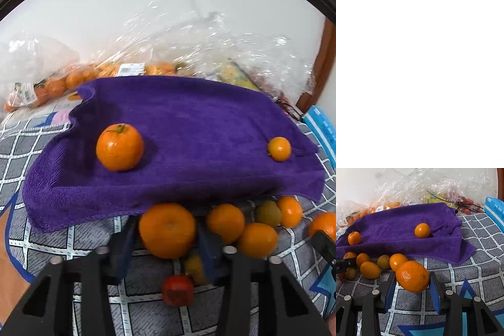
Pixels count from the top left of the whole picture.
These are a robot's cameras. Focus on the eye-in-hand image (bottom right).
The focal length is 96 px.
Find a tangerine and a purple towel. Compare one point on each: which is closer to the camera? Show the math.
Tangerine: at (412, 278), depth ≈ 10.0 cm
Purple towel: at (395, 231), depth ≈ 26.3 cm
Comparison: 10.0 < 26.3
Answer: tangerine
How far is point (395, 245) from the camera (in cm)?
16.9
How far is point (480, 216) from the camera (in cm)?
23.3
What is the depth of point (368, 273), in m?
0.150
